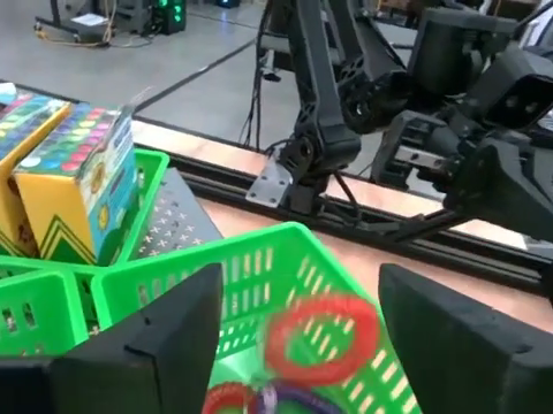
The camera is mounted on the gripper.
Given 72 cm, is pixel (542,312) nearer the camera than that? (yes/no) yes
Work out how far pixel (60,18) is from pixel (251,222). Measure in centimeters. 435.4 cm
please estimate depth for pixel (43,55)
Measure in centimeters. 332.5 cm
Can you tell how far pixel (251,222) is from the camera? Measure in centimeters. 53.6 cm
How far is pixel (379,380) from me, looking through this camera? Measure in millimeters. 168 mm
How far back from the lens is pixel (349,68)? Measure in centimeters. 41.4 cm
